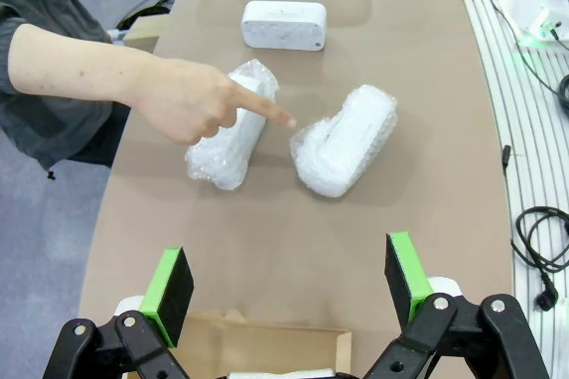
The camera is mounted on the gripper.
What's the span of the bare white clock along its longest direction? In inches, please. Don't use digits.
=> Five inches.
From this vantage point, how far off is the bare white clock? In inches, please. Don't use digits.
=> Twenty-two inches.
